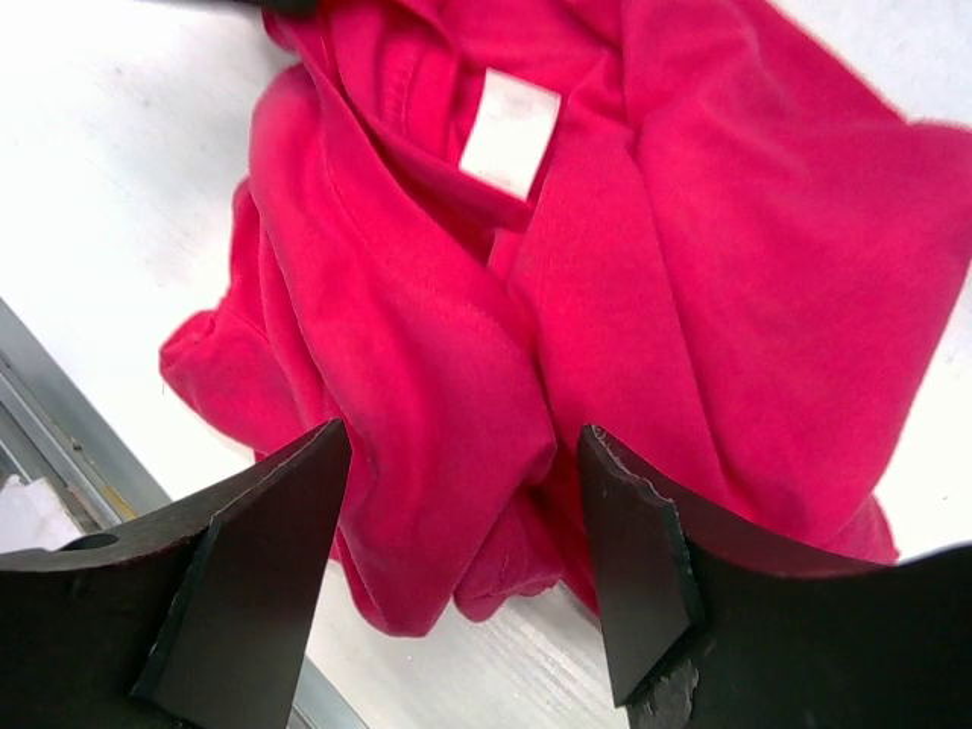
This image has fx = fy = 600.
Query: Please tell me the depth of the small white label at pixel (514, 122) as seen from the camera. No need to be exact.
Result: About 19 centimetres from the camera.
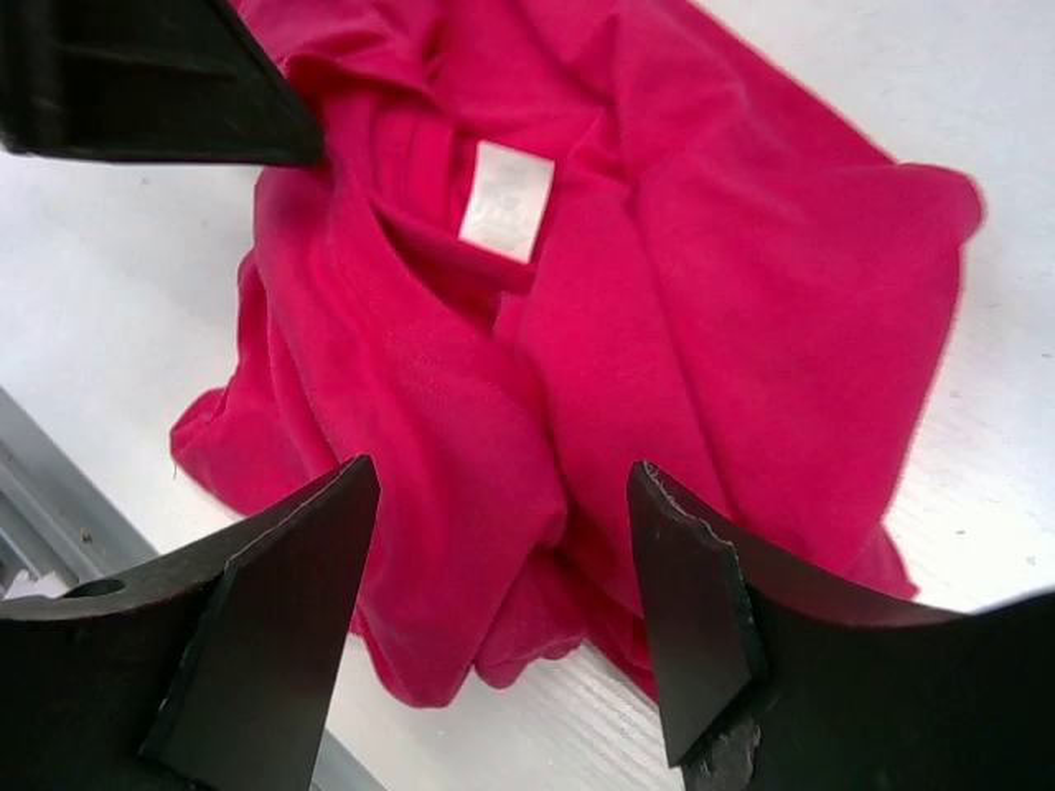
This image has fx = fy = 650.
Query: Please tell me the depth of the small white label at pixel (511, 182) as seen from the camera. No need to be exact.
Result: About 23 centimetres from the camera.
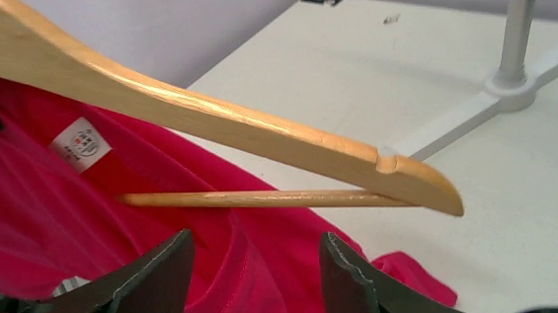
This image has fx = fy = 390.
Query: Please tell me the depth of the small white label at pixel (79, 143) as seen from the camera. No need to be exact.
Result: About 22 centimetres from the camera.
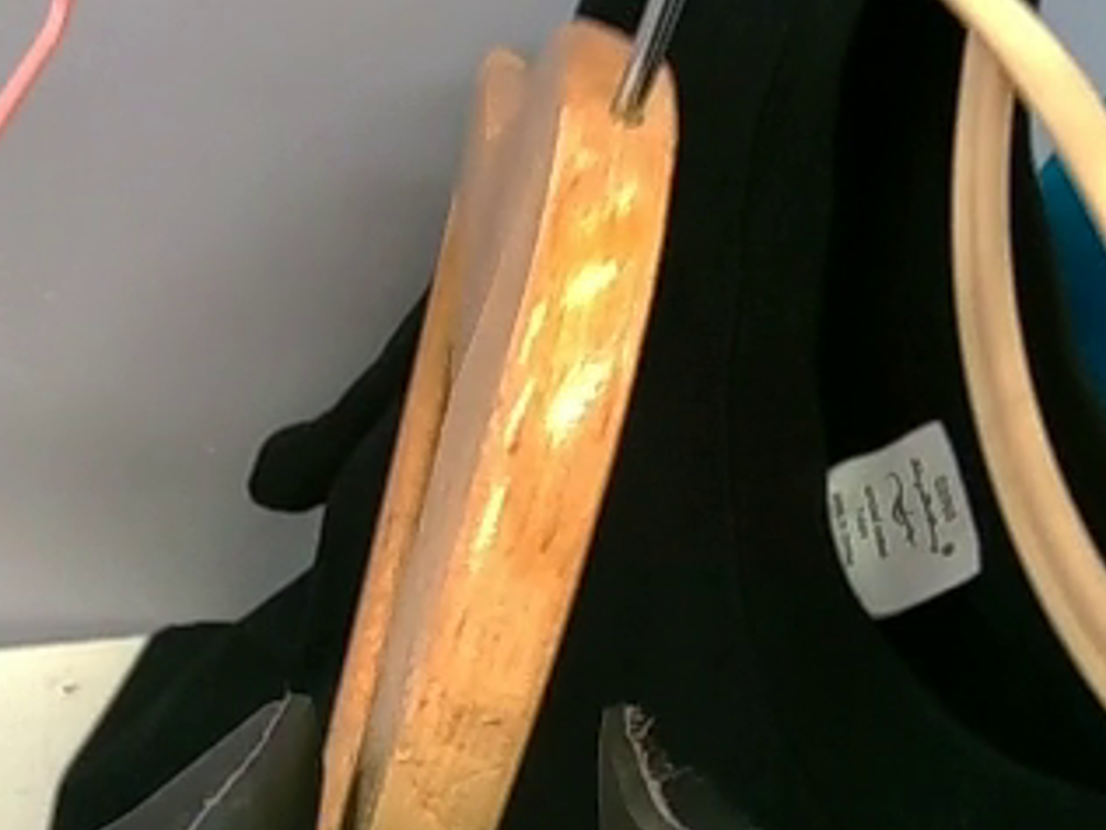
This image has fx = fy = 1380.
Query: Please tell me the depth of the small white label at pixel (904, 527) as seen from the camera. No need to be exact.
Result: About 22 centimetres from the camera.
